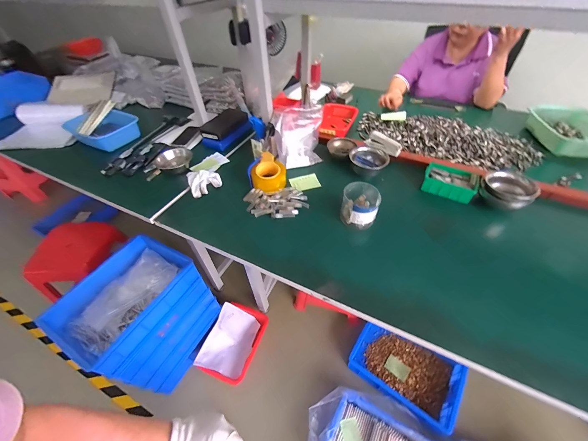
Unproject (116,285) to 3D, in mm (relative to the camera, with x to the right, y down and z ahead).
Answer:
(-605, 221, 855)

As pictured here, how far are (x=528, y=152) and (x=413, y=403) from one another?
100.6 cm

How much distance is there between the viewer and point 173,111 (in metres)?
1.149

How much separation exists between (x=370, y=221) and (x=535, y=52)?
1.262m

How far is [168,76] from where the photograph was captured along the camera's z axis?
1.152m

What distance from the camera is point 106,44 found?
1.326m

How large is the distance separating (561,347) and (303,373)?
850mm

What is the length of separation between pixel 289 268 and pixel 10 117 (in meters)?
1.300

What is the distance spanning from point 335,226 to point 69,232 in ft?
3.619

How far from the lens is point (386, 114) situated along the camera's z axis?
39.34 inches

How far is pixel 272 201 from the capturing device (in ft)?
2.514

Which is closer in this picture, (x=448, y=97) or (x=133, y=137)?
(x=133, y=137)

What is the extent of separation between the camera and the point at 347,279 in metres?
1.127

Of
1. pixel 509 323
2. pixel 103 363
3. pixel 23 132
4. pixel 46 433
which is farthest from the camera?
pixel 23 132

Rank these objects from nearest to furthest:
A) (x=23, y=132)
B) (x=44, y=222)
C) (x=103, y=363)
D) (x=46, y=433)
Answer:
1. (x=46, y=433)
2. (x=103, y=363)
3. (x=23, y=132)
4. (x=44, y=222)

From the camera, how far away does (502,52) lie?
0.902 m

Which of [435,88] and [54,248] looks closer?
[54,248]

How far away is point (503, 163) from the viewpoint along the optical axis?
83.8 centimetres

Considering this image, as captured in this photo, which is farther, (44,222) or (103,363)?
(44,222)

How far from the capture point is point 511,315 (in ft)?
2.752

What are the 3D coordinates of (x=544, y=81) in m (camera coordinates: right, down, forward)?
(1.208, -0.671, 1.207)

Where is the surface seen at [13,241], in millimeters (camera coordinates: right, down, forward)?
(-1683, 126, 1502)

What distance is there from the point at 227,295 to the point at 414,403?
36.35 inches
